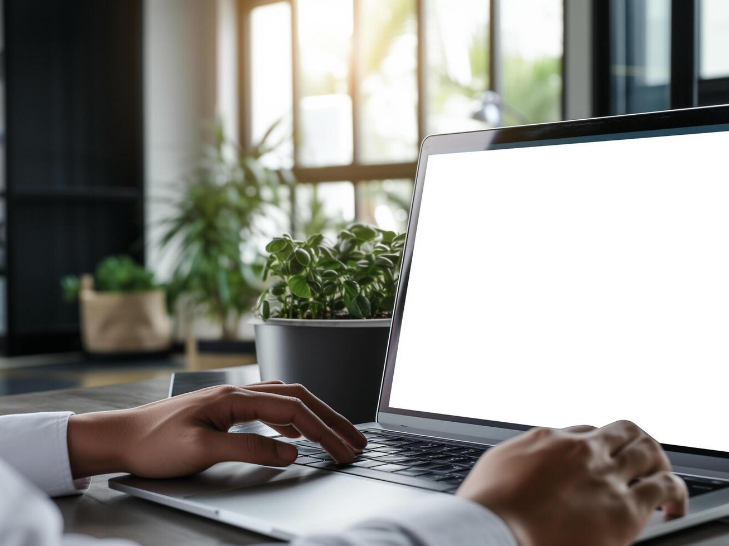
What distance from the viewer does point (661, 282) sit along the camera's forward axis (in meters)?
0.62

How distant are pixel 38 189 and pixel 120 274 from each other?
796mm

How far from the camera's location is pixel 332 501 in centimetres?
51

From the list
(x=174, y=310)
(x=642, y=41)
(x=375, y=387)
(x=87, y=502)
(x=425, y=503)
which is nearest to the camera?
(x=425, y=503)

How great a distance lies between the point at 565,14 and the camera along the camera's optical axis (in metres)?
3.61

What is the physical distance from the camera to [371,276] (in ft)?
2.87

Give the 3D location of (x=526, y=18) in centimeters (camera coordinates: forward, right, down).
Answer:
(402, 80, -125)

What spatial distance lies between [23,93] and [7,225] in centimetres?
79

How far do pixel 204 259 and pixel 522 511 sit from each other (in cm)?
431

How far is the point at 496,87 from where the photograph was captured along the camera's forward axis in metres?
4.12

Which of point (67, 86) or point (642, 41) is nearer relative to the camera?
point (642, 41)

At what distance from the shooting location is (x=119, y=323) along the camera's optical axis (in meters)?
4.71

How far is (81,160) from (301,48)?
1559 mm

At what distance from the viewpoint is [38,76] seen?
16.2 feet

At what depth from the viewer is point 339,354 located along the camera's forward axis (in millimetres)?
809

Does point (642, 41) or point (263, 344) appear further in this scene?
point (642, 41)

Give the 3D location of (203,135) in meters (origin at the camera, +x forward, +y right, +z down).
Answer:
(5.47, -1.07, -0.92)

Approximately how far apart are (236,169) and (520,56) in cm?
175

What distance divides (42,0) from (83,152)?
0.93 m

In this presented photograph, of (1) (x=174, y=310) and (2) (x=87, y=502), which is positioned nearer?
(2) (x=87, y=502)

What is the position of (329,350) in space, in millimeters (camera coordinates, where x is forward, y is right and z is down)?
(810, -34, 77)

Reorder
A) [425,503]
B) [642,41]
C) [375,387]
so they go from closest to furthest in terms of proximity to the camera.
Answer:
[425,503] → [375,387] → [642,41]

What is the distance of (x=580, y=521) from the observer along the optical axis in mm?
404
